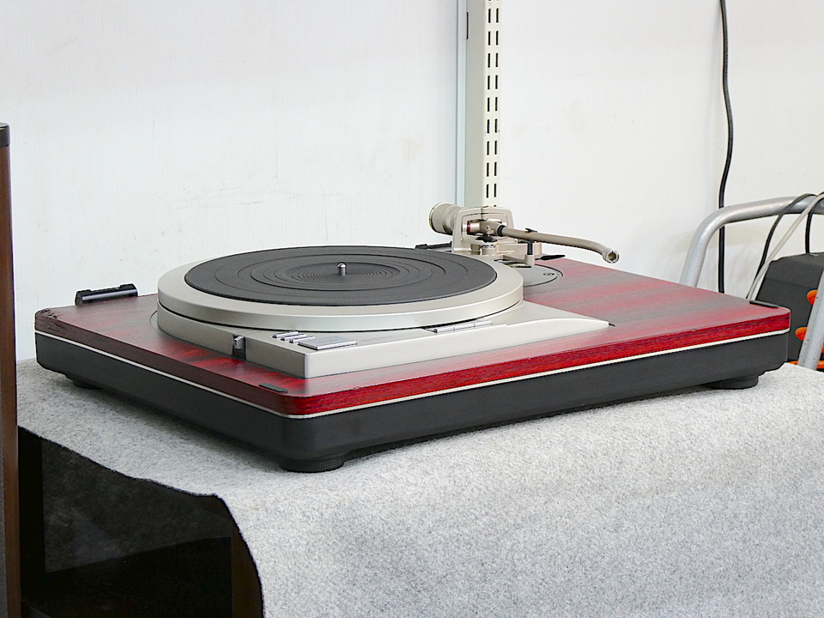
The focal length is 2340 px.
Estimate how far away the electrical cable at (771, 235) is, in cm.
270.0
